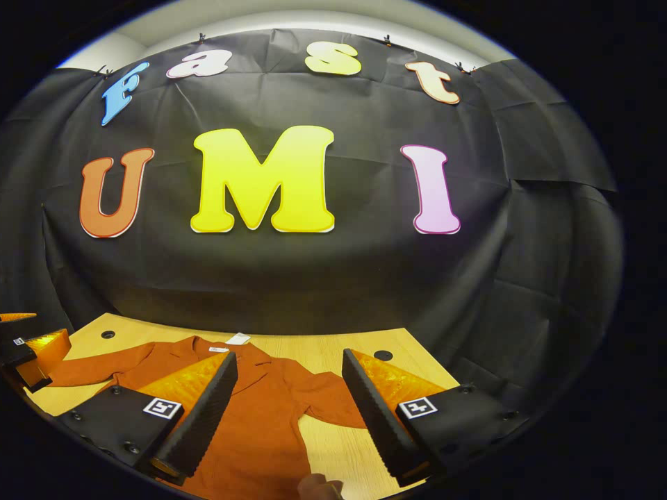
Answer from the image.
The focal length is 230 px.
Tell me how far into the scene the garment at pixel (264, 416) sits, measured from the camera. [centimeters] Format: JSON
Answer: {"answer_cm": 28.6}
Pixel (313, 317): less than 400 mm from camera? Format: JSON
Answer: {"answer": false}
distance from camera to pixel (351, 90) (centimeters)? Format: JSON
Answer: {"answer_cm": 50.7}
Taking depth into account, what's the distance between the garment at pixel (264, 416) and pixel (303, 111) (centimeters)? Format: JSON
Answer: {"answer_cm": 79.9}
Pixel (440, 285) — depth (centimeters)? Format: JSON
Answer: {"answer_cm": 68.0}
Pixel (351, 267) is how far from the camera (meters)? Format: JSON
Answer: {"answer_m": 0.588}
